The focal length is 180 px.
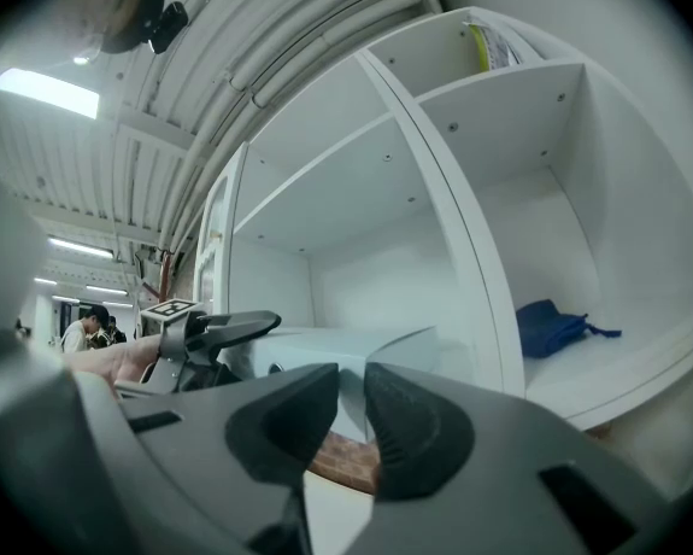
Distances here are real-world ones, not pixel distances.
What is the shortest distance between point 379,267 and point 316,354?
12.59 inches

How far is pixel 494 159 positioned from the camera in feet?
0.74

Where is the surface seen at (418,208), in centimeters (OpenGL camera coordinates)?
(15.7, 15.0, -36.5)

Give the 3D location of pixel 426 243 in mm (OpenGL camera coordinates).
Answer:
(167, 72, -360)

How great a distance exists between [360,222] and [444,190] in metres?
0.28

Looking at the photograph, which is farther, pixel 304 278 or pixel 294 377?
pixel 304 278

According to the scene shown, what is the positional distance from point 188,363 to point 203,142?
1.44 m

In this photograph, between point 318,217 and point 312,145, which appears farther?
point 312,145

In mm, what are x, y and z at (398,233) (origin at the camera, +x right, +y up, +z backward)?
(118, 100, -399)

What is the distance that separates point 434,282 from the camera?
1.121ft

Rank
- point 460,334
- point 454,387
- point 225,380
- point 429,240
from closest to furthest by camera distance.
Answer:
1. point 454,387
2. point 225,380
3. point 460,334
4. point 429,240

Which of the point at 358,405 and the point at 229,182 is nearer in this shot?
the point at 358,405

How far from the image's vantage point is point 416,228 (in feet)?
1.23

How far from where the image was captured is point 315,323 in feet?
1.67

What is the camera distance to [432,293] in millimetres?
342

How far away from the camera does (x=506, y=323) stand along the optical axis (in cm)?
9.7

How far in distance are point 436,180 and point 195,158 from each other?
161.0 centimetres

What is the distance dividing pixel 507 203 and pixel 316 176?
36.4 cm

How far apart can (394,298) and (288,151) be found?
539mm

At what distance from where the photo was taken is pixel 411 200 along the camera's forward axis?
339 mm

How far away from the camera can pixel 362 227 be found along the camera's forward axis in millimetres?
421

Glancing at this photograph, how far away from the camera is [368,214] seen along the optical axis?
1.216 feet

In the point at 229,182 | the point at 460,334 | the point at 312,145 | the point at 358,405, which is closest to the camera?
the point at 358,405
